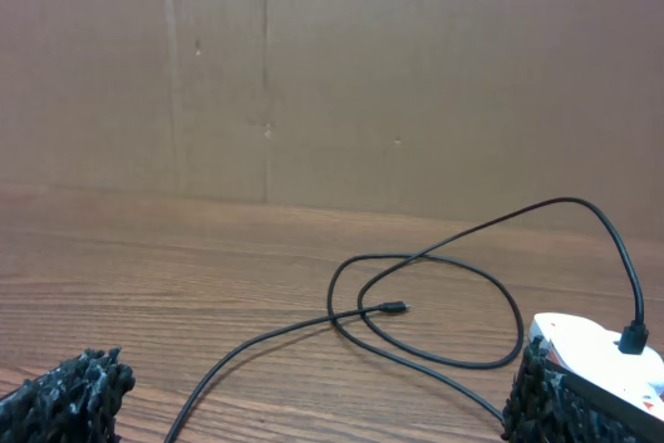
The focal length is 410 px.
Is the black plug near (637, 333) further left than the gripper is?
Options: Yes | No
=> No
Does the TCP fall short of the black plug near (637, 333) after 8.2 cm along its heading?
Options: No | Yes
=> Yes
